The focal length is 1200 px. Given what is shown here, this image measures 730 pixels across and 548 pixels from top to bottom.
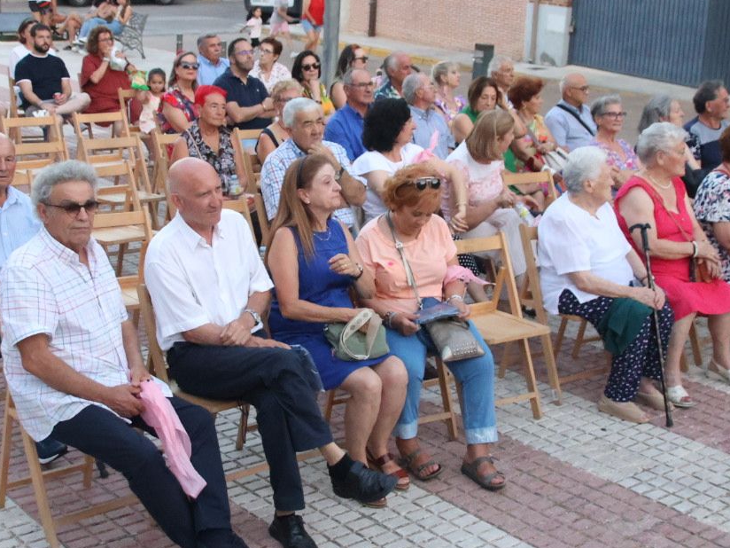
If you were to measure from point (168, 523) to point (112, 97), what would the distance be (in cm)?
700

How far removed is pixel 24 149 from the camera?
30.4 feet

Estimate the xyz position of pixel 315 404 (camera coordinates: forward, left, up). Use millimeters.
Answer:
(4862, 199, -525)

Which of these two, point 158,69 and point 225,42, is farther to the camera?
point 225,42

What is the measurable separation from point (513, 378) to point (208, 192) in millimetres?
2633

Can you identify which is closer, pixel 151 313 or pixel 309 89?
pixel 151 313

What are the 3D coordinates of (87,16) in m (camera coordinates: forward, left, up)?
(30.89, 7.22, 6.69)

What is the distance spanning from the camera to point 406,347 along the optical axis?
18.1 ft

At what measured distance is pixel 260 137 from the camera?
25.4 ft

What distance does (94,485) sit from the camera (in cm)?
531

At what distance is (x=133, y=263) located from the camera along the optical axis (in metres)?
8.53

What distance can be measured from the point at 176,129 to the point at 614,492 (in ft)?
17.1

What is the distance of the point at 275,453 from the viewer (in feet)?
15.8

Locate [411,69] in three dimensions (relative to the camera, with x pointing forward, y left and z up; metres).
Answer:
(9.49, -0.37, 1.62)

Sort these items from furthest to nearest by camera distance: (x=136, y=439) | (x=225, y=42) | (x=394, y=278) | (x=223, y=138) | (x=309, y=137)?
(x=225, y=42), (x=223, y=138), (x=309, y=137), (x=394, y=278), (x=136, y=439)

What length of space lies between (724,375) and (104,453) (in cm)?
389

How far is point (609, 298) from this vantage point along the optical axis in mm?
6313

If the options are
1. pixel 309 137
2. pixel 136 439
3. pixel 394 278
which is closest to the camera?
pixel 136 439

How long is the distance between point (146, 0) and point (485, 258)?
111 ft

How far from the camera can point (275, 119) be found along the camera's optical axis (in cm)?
876

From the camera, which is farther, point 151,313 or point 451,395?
point 451,395

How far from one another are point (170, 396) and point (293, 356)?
52 cm

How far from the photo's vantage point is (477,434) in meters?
5.51
